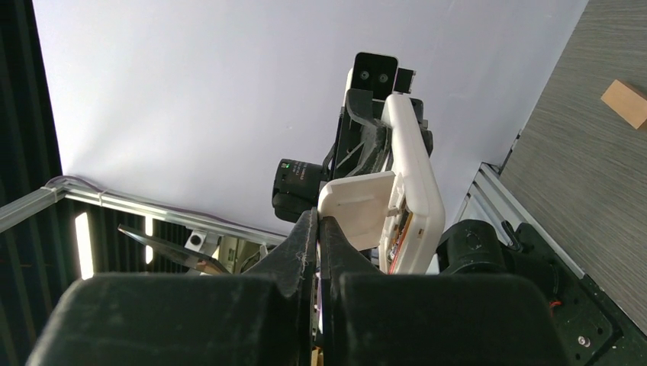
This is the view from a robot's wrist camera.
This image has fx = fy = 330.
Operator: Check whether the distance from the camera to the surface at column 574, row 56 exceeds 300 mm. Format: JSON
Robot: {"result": true}
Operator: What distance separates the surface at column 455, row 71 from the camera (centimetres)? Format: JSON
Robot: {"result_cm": 61.2}
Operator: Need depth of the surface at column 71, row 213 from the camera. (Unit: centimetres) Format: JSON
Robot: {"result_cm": 251.9}
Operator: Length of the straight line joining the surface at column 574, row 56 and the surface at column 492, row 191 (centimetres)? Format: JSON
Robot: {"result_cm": 25.0}
